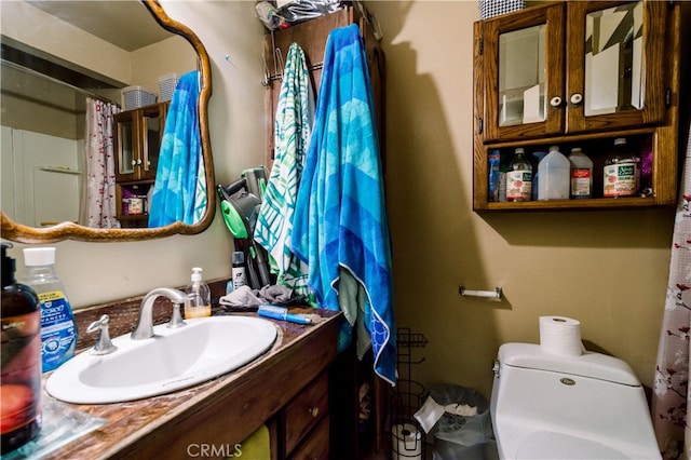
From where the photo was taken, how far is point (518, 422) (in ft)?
3.20

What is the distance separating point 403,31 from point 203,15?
2.85 feet

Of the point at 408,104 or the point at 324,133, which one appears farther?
the point at 408,104

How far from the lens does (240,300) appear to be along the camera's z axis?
3.12 ft

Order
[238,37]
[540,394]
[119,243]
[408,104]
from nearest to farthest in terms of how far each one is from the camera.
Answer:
[119,243] < [540,394] < [238,37] < [408,104]

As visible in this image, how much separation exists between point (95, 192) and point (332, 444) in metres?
1.11

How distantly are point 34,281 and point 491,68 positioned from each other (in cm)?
142

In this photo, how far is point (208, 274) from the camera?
1.05 meters

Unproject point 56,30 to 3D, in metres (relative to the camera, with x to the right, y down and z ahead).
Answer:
(-0.66, -0.45, 0.69)

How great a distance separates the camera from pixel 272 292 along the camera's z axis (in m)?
1.01

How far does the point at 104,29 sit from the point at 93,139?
29cm

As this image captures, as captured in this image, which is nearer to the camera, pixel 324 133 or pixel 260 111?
pixel 324 133

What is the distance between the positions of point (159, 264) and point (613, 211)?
1565mm

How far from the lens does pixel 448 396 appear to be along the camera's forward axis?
1311 millimetres

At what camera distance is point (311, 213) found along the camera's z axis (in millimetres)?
1022

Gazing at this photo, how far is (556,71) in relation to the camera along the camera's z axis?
3.33 ft

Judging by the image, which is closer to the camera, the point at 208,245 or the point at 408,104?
the point at 208,245

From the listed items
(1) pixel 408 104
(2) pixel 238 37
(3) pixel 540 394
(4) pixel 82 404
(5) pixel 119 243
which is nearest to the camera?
(4) pixel 82 404

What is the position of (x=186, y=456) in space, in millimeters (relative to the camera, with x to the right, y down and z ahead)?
(-241, 343, 460)

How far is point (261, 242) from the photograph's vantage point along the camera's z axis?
42.1 inches

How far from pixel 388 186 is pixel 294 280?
68 cm

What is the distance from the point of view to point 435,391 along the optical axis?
52.4 inches

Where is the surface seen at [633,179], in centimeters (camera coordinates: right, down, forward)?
(93, -16, 98)
